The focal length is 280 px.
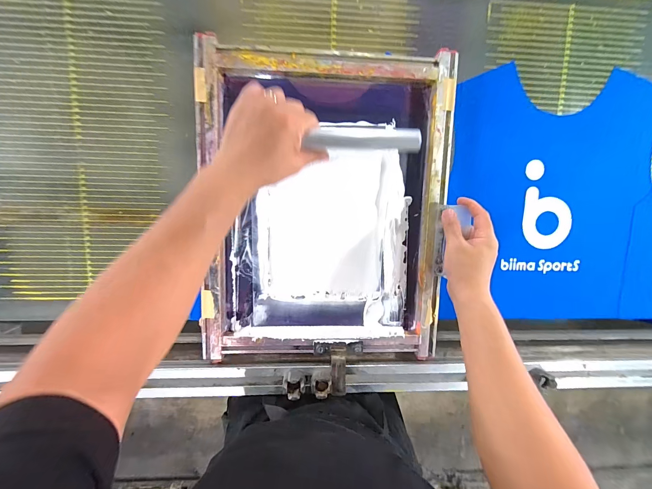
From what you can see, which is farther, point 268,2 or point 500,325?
point 268,2

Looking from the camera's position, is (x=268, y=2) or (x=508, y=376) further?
(x=268, y=2)

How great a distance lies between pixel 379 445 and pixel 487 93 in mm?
553

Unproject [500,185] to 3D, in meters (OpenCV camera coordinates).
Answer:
(0.309, -0.104, 0.501)

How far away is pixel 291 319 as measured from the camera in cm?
50.0

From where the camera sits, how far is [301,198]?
47.9 centimetres

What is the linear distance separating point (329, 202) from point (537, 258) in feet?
1.28

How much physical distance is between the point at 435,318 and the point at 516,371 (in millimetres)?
172

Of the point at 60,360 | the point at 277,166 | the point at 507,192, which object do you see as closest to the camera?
the point at 60,360

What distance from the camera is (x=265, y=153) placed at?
0.968 feet

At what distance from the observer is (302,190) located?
47.7 cm

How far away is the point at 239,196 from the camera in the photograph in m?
0.29

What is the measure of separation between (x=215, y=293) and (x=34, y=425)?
27.6cm

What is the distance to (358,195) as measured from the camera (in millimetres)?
484

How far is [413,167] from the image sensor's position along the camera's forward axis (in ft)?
1.57

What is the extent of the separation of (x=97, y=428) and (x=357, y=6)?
59.9 cm

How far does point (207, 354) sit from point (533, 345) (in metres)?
0.61

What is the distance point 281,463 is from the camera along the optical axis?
29.5cm

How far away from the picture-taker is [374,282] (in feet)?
1.64

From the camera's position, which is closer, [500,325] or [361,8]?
[500,325]

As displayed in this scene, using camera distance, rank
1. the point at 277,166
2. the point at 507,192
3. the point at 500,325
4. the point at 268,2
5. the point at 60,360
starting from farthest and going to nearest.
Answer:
the point at 507,192 → the point at 268,2 → the point at 500,325 → the point at 277,166 → the point at 60,360

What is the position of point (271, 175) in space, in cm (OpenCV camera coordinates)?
(-5.9, -7.5, 30.5)

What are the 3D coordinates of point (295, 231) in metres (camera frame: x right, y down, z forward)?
(-0.053, -0.022, 0.488)
